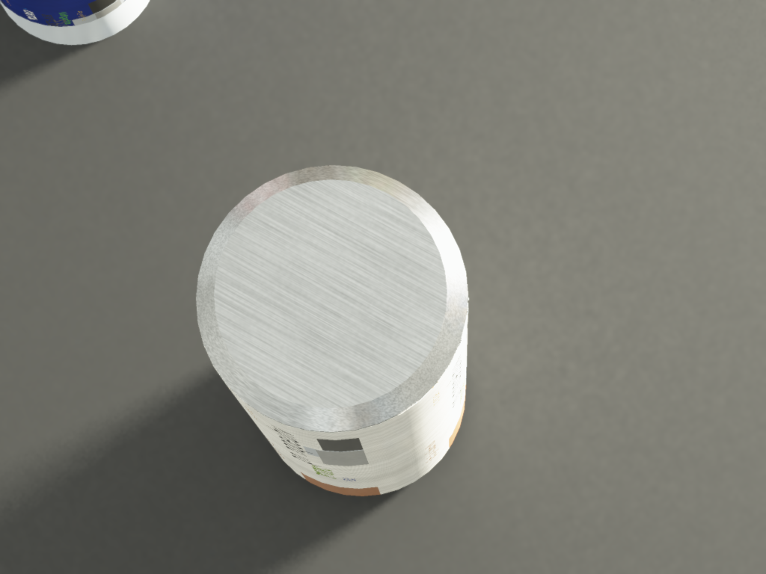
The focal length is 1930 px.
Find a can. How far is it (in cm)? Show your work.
Position in the image: (340, 325)
Edges: (242, 405), (456, 244)
Span in the image = √((456 − 242)² + (405 − 244)²) = 268 px
Real span ≈ 5.2 cm
Distance = focal length × real span ÷ span in the image = 1930 × 5.2 ÷ 268 = 37.4 cm
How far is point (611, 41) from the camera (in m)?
0.519
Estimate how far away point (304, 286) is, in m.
0.371
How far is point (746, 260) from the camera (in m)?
0.506
